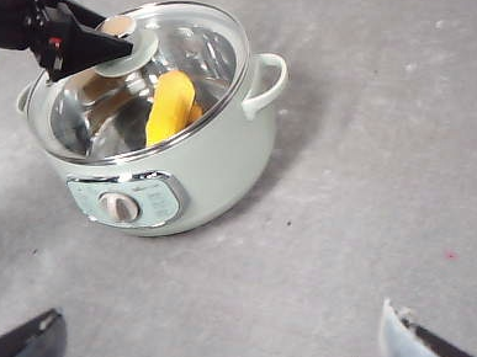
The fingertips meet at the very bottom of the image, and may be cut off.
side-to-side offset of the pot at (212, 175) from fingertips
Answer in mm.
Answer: Left: 20 mm
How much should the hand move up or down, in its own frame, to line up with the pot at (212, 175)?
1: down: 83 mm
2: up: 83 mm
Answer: 1
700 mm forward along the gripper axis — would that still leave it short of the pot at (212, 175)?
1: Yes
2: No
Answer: 2
